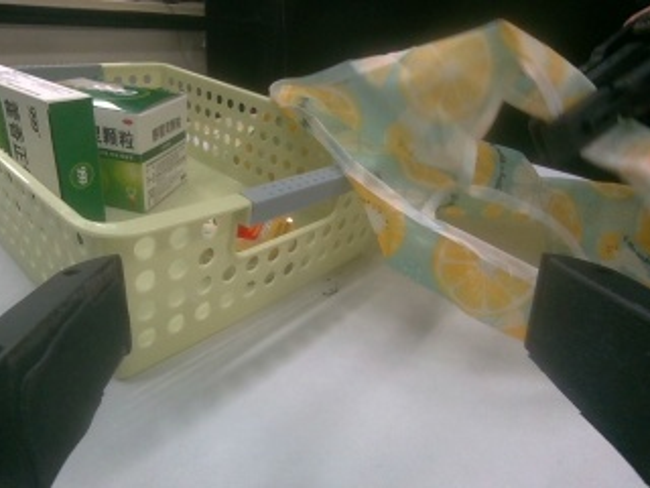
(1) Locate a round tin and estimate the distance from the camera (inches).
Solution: Not in view
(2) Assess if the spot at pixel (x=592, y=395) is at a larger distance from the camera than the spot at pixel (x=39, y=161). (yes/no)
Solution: No
